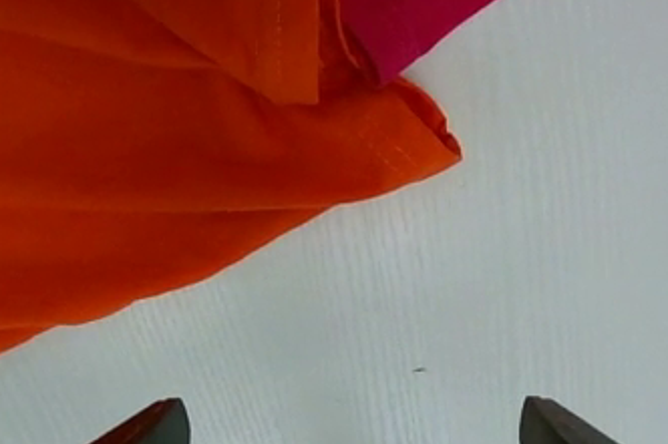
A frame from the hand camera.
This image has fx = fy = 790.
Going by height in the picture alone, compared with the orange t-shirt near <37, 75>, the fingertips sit lower.
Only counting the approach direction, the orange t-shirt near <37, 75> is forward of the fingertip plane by 0.135 m.
